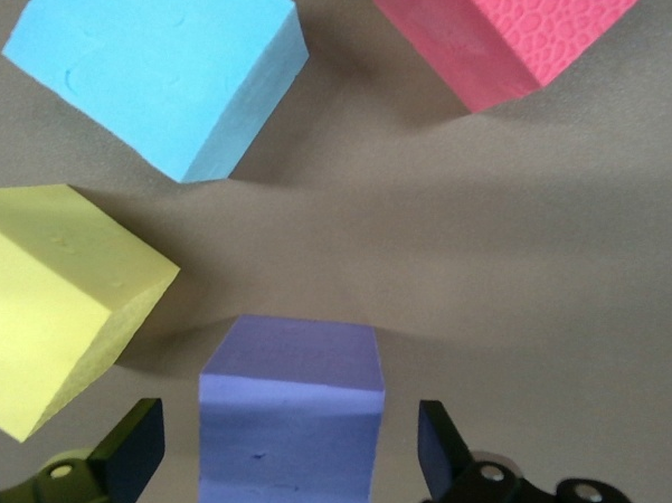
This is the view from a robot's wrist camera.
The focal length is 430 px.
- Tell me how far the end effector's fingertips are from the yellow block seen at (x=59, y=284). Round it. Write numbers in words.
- Nine centimetres.
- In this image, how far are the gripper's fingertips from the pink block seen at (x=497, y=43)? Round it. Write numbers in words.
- Fourteen centimetres.
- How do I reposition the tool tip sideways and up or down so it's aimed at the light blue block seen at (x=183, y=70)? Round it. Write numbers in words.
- Left: three centimetres and up: twelve centimetres.
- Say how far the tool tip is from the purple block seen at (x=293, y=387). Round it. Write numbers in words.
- Three centimetres.
